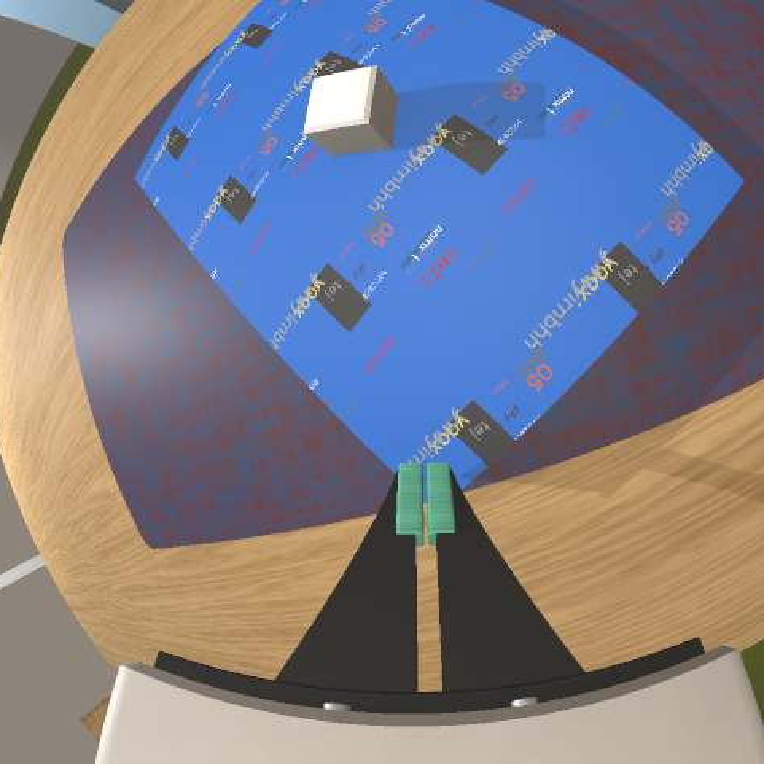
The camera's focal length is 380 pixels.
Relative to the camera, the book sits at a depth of 0.115 m.
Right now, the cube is 0.116 m from the gripper tips.
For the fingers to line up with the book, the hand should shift 0.005 m right.
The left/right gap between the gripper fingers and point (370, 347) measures 0.018 m left.
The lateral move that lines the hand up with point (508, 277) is 0.027 m right.
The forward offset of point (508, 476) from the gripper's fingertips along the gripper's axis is 0.020 m.
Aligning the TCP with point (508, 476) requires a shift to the right.
